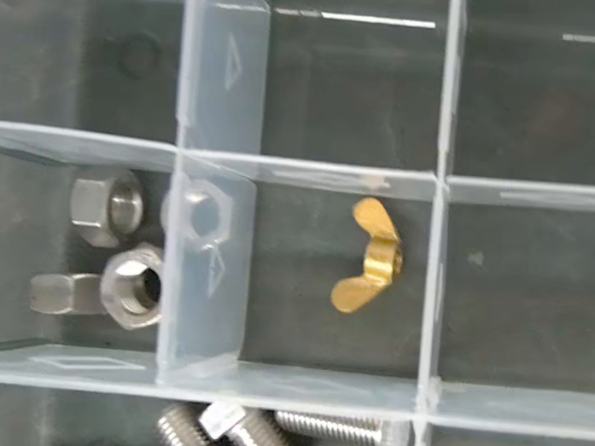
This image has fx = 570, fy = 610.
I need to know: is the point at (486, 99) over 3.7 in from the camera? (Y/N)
Y.
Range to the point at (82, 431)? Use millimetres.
The camera is 243 mm from the point at (82, 431).
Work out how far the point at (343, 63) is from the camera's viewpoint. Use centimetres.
It's 22 cm away.
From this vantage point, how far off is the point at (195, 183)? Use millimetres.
Close to 186 mm.
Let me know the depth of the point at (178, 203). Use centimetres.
It's roughly 18 cm from the lens.
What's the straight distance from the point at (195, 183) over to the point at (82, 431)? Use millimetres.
114 mm or so.
